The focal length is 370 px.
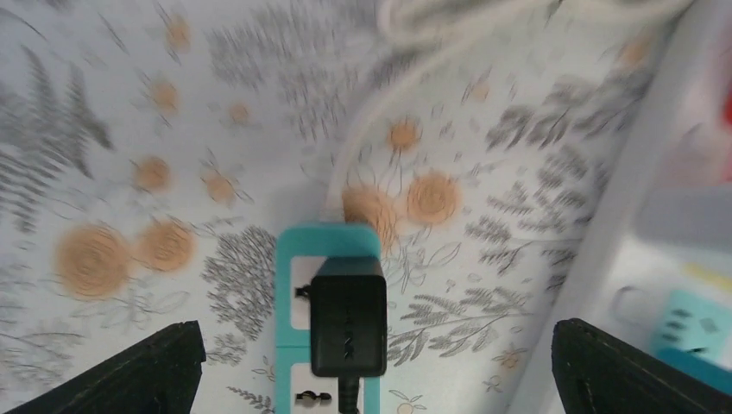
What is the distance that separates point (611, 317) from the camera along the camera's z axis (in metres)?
0.175

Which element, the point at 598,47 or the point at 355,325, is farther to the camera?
the point at 598,47

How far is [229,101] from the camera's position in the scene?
7.93 inches

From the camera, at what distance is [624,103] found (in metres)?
0.206

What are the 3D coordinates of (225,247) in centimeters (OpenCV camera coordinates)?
(-7.7, 2.3, 20.1)

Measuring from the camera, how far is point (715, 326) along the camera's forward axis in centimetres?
17.6

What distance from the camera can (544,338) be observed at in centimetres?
19.9

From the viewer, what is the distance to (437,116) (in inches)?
8.02

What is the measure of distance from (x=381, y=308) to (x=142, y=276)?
0.477 feet

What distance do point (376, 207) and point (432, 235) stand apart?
0.111 ft

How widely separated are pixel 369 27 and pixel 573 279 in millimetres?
173

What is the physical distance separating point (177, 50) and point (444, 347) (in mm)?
217

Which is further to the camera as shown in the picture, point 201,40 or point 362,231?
point 201,40

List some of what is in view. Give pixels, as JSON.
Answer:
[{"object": "cord", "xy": [348, 399]}]

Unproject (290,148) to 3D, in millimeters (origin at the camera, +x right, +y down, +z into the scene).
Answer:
(-42, -31, 202)

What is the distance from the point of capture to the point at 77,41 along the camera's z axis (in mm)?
200

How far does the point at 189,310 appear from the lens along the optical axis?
20.1 centimetres

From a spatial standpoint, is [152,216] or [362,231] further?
[152,216]
